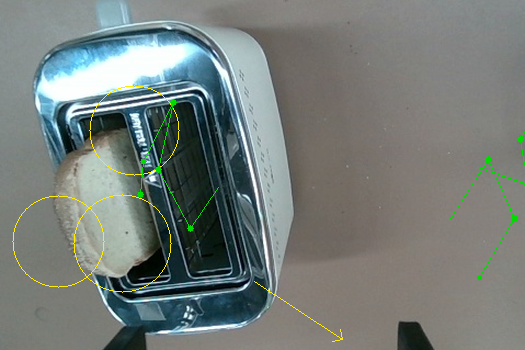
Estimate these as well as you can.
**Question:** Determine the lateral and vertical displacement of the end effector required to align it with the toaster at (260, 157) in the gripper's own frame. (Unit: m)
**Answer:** Left: 0.022 m / up: 0.059 m.

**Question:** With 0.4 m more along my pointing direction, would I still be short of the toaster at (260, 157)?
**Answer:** No.

